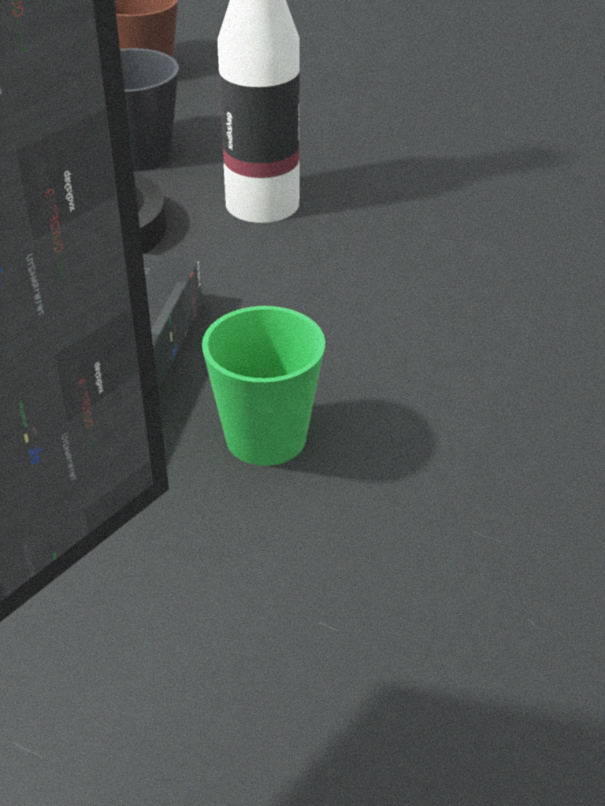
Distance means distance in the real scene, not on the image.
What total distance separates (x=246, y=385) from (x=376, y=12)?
2.401 feet

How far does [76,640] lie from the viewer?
1.825 ft

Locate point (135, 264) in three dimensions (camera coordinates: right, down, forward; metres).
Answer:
(-0.060, -0.050, 0.390)

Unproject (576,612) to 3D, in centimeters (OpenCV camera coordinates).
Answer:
(14.5, 11.1, 57.1)

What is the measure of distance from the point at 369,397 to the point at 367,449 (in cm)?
5.0

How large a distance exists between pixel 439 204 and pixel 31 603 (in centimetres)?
48.4

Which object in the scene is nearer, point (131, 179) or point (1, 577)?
point (131, 179)

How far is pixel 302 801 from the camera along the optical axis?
1.607 ft

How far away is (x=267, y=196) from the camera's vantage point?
2.773 feet

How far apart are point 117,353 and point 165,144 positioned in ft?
1.82

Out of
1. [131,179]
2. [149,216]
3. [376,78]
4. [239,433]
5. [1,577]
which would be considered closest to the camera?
[131,179]

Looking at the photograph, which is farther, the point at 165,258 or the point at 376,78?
the point at 376,78

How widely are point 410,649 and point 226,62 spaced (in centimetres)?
45.5

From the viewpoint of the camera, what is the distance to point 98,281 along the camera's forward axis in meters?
0.38

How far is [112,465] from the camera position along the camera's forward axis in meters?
0.43

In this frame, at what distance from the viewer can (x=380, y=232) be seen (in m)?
0.85

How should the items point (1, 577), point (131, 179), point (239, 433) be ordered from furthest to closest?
point (239, 433)
point (1, 577)
point (131, 179)

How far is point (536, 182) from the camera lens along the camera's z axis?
35.85 inches

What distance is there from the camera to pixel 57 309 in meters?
0.37

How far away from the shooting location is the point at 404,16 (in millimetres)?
1179

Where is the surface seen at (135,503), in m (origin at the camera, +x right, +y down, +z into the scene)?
(-0.071, 0.043, 0.456)

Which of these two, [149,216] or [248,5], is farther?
[149,216]

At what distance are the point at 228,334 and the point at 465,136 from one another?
1.406 ft
